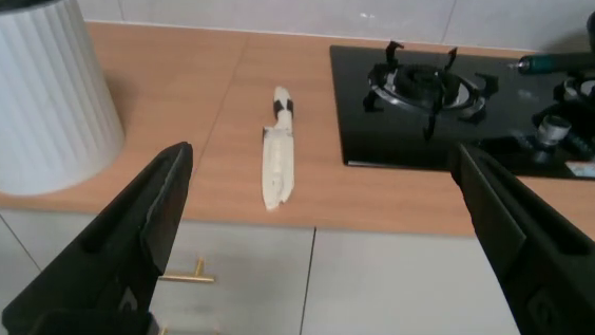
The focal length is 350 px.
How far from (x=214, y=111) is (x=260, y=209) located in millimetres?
224

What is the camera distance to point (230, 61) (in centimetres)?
69.9

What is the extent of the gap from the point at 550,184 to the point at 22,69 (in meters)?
0.64

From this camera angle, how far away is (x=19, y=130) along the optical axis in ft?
1.11

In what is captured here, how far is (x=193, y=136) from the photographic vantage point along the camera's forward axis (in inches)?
19.70

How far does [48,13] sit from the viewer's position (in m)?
0.32

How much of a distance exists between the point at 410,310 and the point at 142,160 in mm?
519

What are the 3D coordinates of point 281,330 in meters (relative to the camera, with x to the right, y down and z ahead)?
(-0.033, 0.326, 0.694)

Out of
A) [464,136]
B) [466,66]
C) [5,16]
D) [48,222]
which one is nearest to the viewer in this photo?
[5,16]

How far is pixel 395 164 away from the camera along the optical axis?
0.48 meters

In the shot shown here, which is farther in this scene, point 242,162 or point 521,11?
point 521,11

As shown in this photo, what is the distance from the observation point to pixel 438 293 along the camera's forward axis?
22.45 inches

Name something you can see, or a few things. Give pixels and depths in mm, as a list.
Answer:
- holder (34, 90): 331 mm
- knife (281, 146): 478 mm

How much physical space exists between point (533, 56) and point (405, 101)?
219 mm

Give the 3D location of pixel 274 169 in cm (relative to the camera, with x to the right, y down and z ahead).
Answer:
(-3.0, 0.2, 44.4)

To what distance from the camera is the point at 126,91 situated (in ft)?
1.91

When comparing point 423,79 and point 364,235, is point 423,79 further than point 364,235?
Yes

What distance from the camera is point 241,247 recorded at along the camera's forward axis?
1.511ft
